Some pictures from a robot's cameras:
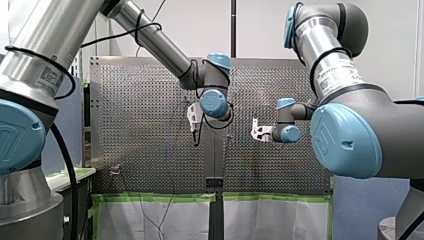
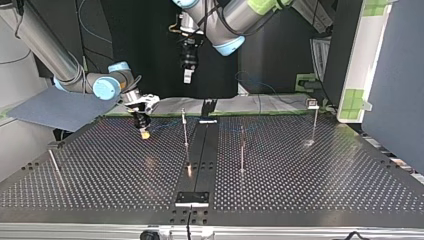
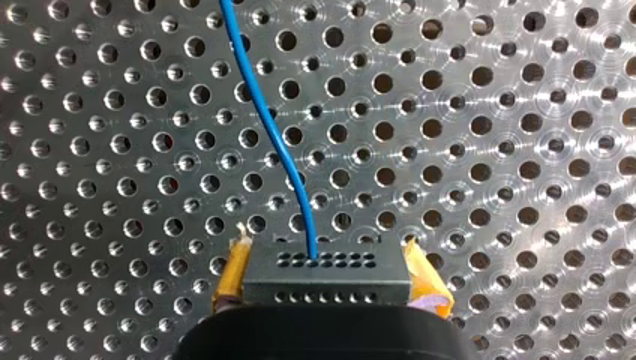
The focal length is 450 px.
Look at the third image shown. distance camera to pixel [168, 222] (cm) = 22
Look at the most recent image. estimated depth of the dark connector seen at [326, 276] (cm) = 11
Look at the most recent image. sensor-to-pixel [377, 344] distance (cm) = 7
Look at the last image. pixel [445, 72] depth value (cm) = 19
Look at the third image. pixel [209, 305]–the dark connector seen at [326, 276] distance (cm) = 13
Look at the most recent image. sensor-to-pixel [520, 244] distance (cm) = 20
